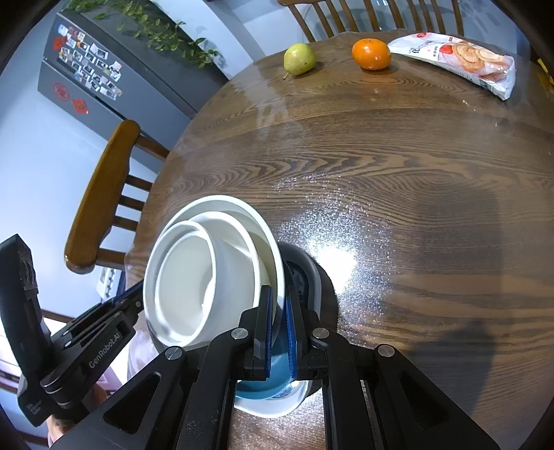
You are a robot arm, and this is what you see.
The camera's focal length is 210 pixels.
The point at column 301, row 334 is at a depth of 79 mm.
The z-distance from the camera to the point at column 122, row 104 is 800 mm.
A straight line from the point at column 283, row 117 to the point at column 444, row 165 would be 216 mm long.
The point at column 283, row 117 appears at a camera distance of 268 mm.
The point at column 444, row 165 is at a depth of 144 mm.
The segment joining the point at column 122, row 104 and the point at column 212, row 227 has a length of 1288 mm.
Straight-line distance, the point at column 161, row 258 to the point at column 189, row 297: 39 mm.
